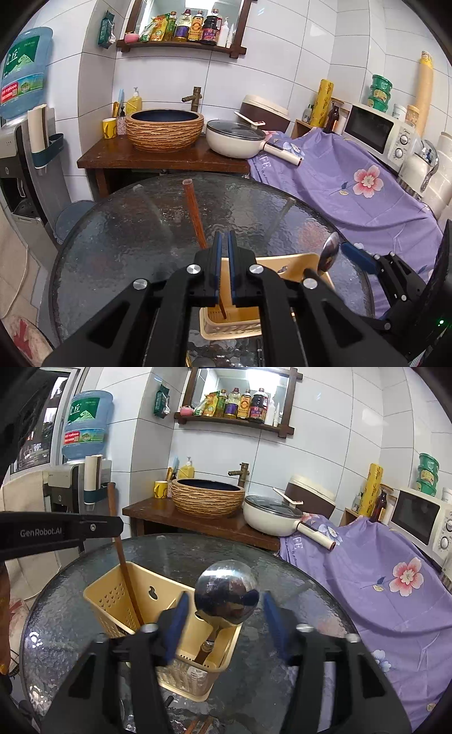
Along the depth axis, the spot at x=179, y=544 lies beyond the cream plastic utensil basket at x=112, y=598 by 0.40 metres.
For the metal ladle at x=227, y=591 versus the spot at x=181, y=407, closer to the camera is the metal ladle at x=227, y=591.
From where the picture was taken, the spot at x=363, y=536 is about 0.69 metres away.
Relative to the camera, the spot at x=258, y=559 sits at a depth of 0.56 metres.
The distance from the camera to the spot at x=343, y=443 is 0.79 metres.
